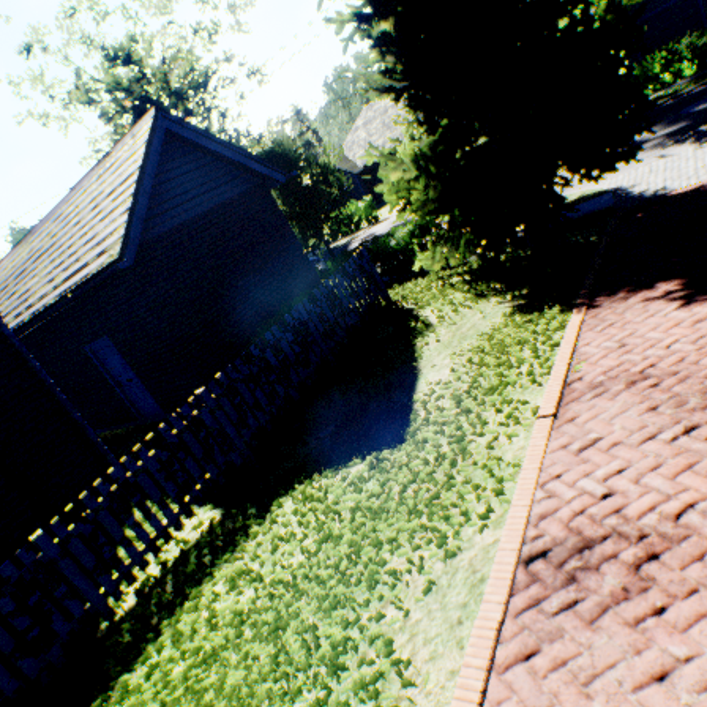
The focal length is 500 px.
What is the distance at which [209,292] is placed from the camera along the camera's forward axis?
1130 centimetres

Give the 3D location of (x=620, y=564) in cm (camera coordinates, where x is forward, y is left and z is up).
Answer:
(354, -184, -146)

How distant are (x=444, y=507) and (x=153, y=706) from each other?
10.0 feet

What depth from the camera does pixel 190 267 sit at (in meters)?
11.1

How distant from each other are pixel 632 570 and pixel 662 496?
729mm

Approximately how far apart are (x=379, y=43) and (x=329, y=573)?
34.6 feet

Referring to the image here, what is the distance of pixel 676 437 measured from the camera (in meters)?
4.37

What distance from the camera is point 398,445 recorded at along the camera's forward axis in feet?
21.0

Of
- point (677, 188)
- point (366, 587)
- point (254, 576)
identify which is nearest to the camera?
point (366, 587)

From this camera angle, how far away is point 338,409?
8.43 meters

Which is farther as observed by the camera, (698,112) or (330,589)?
(698,112)

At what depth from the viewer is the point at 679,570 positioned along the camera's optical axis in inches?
130

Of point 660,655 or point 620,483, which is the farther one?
point 620,483

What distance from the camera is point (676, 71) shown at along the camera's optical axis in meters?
23.6

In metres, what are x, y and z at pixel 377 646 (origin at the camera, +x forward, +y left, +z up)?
(3.71, -0.17, -2.15)

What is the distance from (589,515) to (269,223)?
36.4 feet

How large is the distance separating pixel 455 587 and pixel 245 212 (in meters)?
10.8

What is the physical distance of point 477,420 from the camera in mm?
6091

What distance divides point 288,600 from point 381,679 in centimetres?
132

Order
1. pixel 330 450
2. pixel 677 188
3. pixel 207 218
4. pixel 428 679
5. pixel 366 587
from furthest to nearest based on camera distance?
pixel 677 188
pixel 207 218
pixel 330 450
pixel 366 587
pixel 428 679

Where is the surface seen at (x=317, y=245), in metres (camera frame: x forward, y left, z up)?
(21.15, 1.52, 4.52)

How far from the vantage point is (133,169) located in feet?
33.3

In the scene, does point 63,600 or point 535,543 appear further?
point 63,600
